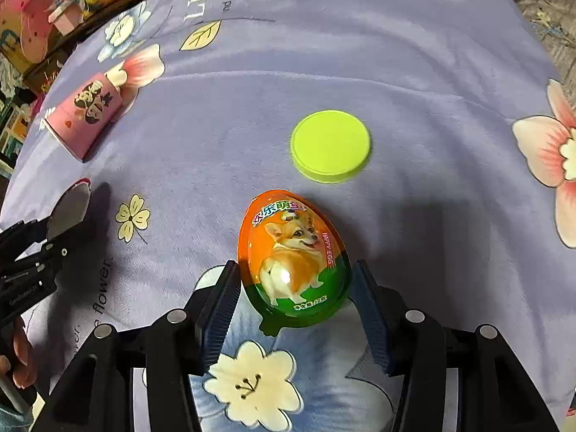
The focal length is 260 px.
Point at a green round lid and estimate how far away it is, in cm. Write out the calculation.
Position in the image: (329, 142)
Edge pixels: (290, 146), (370, 146)
Apparent size = 370 − 290 = 80 px
Actual size ≈ 5.5 cm
Depth = focal length × actual size ÷ apparent size = 260 × 5.5 ÷ 80 = 17.9 cm
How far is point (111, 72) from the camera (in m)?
0.248
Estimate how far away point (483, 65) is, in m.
0.180
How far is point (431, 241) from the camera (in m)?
0.148
